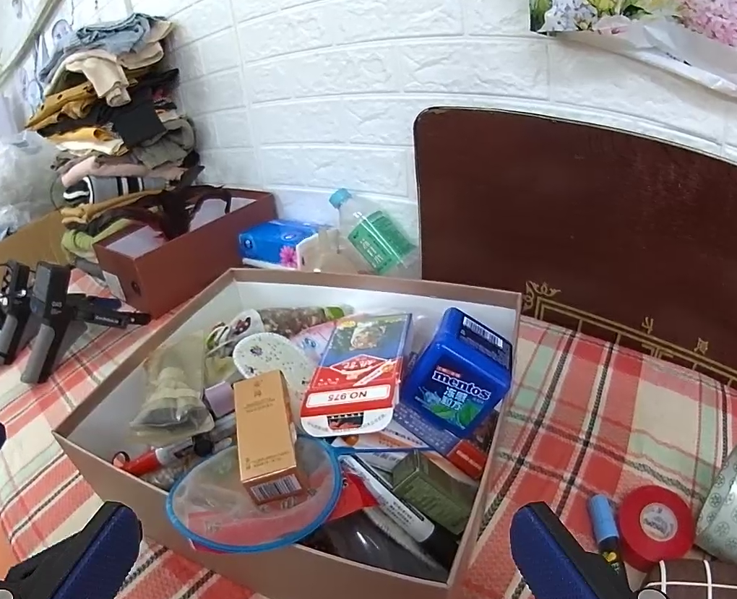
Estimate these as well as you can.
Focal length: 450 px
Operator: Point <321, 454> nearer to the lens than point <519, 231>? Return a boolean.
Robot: true
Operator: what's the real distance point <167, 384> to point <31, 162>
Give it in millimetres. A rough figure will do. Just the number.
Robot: 1075
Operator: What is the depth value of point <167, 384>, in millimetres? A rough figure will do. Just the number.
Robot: 272
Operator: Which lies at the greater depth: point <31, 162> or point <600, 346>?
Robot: point <31, 162>
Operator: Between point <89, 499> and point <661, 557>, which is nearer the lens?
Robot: point <661, 557>
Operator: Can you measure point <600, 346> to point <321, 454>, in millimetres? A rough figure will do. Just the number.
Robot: 379
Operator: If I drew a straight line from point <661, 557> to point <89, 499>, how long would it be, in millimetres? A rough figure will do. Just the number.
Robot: 502
